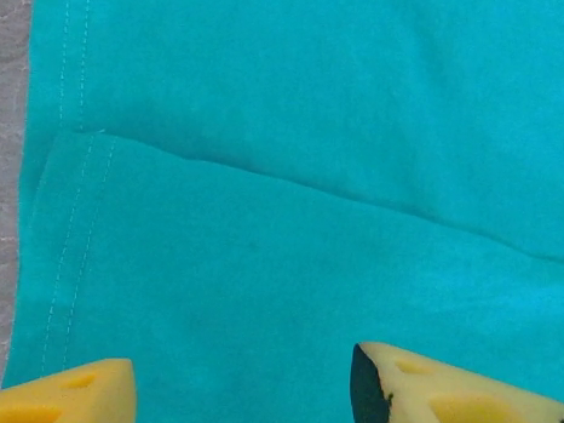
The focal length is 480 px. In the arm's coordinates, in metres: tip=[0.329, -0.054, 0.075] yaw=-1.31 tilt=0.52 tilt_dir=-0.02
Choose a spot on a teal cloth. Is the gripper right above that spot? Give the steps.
Teal cloth: at (327, 125)
Where the gripper would land: (214, 307)
Gap right in the picture ≈ 0.039 m
Gap up in the picture ≈ 0.060 m
Picture right, in the arm's axes = (cos(yaw), sin(yaw)) = (cos(-1.31), sin(-1.31)) = (0.258, -0.966)
Picture up, in the arm's axes = (-sin(yaw), cos(yaw)) = (0.966, 0.258)
Move = gap right × picture right + gap up × picture up = 0.039 × (0.258, -0.966) + 0.060 × (0.966, 0.258) = (0.068, -0.022) m
Goal = tip + move = (0.329, -0.054) + (0.068, -0.022) = (0.397, -0.076) m
Distance to move = √(0.068² + (-0.022)²) = 0.071 m
Lined up (within 0.02 m)? 0.071 ≥ 0.02, so no
